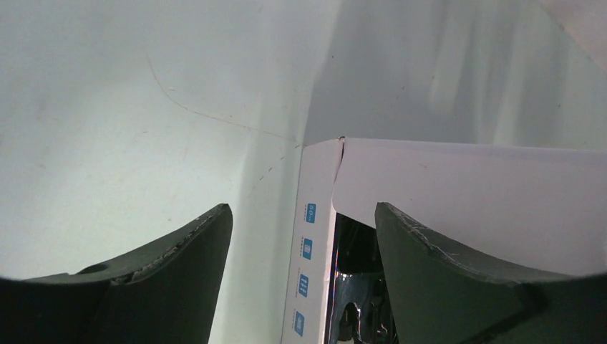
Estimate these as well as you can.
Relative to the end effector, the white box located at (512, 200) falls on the right.
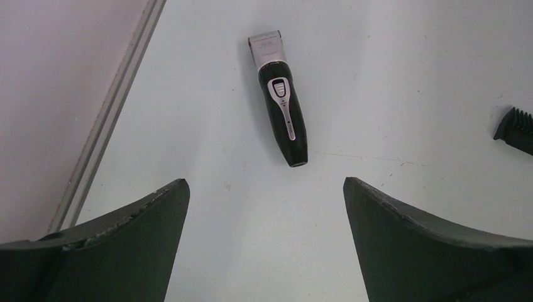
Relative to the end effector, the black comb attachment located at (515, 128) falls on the right.
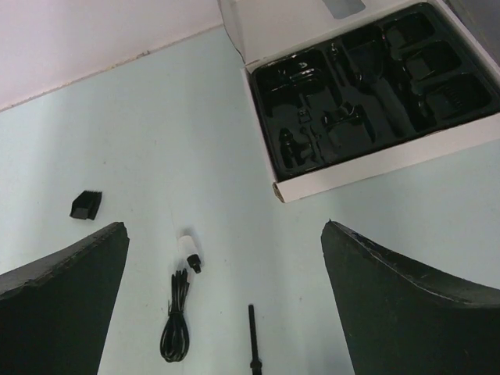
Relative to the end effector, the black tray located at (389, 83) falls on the right.
